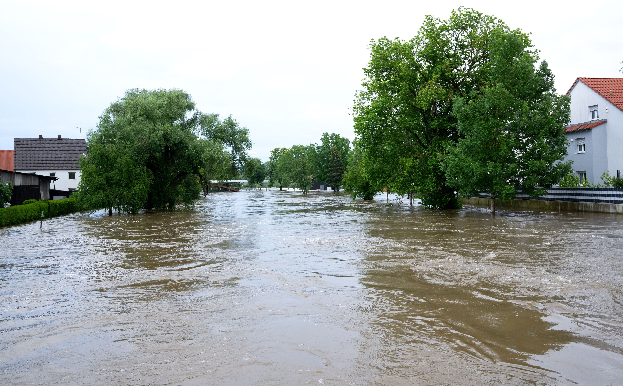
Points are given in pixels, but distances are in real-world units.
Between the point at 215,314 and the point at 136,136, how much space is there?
27077 mm

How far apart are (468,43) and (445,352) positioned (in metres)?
27.4

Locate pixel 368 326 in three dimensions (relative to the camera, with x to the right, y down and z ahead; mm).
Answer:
(825, 1921, 6152)

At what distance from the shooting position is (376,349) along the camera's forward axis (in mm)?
5297

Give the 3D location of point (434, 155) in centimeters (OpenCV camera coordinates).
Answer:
(816, -250, 2834)

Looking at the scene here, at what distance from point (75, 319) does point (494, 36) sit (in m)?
26.0

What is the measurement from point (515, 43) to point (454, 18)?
5.27 m

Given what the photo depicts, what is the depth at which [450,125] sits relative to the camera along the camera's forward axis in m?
27.9

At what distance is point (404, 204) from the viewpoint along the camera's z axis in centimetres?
4147

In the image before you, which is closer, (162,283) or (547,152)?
(162,283)

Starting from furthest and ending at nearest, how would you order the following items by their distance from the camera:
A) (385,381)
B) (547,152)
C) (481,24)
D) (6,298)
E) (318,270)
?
(481,24) → (547,152) → (318,270) → (6,298) → (385,381)

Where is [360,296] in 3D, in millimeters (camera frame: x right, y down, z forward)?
(901, 1900, 7863)

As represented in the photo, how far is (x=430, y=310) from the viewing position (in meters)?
6.92

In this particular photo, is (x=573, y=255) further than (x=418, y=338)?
Yes

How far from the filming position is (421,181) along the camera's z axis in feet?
97.1

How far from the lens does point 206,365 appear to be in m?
4.85

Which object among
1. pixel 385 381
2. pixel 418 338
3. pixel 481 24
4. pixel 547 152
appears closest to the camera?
pixel 385 381

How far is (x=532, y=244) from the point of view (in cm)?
1388

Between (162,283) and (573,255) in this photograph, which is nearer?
(162,283)

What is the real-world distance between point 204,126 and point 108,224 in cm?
1441

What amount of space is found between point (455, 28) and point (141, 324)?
27569 millimetres

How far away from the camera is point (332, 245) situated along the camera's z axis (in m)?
14.6

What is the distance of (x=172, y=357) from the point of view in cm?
511
